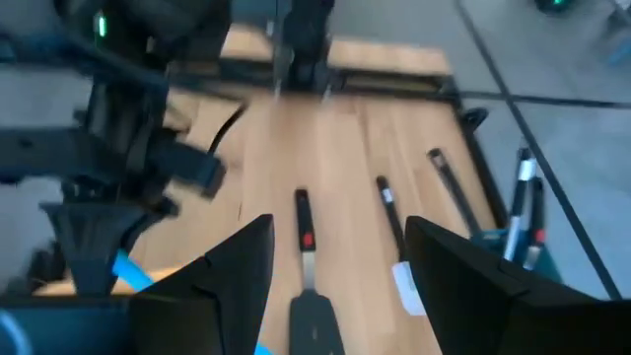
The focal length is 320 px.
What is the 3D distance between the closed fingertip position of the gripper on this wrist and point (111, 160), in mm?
171

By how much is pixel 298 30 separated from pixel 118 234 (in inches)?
19.19

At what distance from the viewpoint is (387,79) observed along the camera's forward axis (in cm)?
74.7

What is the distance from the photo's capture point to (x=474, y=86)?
7.141ft

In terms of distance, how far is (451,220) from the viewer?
1.955 ft

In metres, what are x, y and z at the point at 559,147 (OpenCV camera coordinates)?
(1.565, -0.184, 2.025)

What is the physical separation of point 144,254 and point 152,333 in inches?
19.65

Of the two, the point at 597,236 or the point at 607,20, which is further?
the point at 607,20

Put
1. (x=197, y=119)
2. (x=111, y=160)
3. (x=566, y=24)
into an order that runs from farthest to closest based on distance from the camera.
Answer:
(x=566, y=24) → (x=197, y=119) → (x=111, y=160)

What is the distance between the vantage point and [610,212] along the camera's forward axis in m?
1.813

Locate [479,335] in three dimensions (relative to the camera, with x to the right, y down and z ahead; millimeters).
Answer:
(35, 34, 68)

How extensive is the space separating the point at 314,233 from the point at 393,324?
0.183 meters

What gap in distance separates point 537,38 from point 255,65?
298.7 centimetres

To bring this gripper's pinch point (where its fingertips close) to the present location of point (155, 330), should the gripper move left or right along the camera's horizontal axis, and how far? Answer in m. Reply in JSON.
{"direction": "left", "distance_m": 0.030}

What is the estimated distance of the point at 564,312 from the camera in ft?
0.159

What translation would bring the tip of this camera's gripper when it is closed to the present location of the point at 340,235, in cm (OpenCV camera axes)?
(3.4, 8.1, 43.2)

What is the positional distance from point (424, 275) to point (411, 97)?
711 mm

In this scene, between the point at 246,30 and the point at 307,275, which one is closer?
the point at 307,275

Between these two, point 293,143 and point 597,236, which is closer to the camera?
point 293,143

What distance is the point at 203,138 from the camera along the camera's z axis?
59.1 centimetres

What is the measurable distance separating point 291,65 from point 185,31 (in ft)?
1.501

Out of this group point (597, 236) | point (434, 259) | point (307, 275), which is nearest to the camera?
point (434, 259)

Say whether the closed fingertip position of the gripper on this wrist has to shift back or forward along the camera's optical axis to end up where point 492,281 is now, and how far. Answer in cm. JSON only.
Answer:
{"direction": "back", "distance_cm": 4.5}

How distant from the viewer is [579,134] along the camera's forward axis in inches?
83.56

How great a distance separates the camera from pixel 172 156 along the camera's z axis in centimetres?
24.4

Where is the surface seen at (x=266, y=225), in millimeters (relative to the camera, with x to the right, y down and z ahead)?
(-14, 14, 94)

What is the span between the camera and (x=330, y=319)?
17.79 inches
